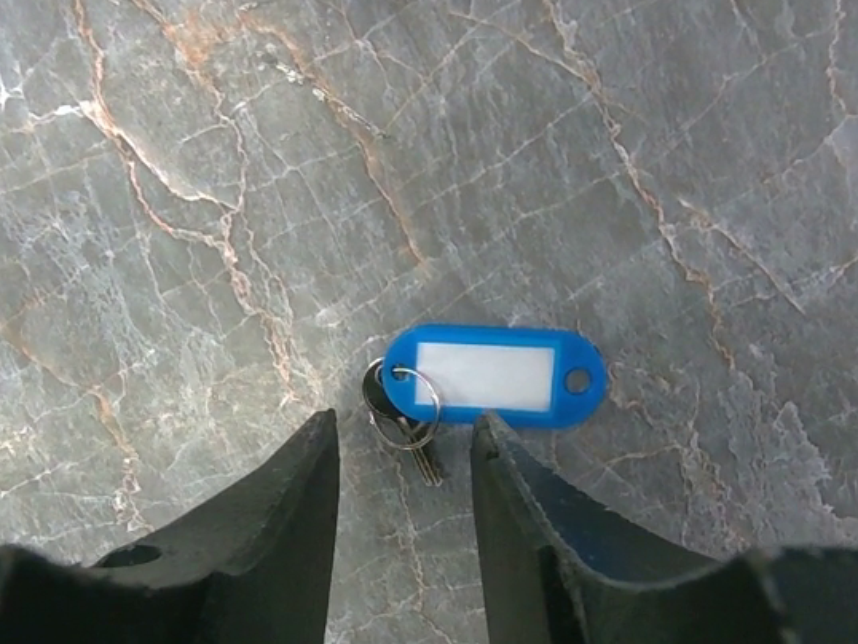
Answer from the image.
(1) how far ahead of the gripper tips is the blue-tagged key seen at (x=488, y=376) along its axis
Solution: 0.8 cm
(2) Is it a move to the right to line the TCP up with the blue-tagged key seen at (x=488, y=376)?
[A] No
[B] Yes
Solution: B
